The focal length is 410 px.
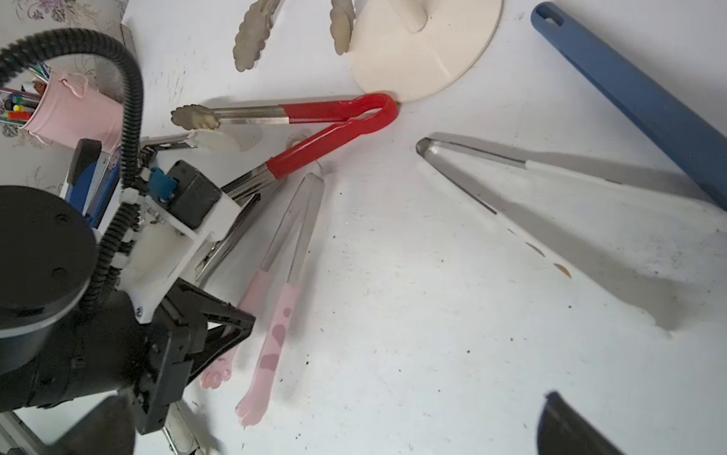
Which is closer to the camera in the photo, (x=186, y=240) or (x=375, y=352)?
(x=186, y=240)

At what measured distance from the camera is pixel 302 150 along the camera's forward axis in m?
0.360

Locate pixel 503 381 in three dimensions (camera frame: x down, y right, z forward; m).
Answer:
(0.082, 0.080, 0.261)

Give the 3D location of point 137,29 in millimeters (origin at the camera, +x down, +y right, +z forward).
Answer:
(-332, -407, 685)

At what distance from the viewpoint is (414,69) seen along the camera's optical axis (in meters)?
0.343

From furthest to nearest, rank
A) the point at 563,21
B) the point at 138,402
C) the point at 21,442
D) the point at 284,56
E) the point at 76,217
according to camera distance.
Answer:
the point at 21,442, the point at 284,56, the point at 563,21, the point at 138,402, the point at 76,217

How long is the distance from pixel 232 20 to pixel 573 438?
569mm

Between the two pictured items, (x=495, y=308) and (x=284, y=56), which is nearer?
(x=495, y=308)

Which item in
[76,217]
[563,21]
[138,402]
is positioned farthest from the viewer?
[563,21]

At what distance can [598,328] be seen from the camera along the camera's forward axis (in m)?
0.243

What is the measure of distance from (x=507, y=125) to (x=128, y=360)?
285 mm

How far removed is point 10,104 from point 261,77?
1.191ft

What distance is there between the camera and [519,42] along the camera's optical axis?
1.002 feet

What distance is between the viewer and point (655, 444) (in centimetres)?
22.2

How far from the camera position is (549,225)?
26.7 centimetres

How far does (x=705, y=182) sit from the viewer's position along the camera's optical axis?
21.9cm

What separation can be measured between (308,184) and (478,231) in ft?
0.516

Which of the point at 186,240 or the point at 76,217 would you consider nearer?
the point at 76,217

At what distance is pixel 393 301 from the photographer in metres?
0.307

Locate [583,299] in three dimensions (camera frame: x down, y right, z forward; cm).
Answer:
(3.6, 12.2, 25.0)

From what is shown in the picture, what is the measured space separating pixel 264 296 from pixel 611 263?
259 millimetres

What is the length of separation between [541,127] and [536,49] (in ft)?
0.191

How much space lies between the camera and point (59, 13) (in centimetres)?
69.0
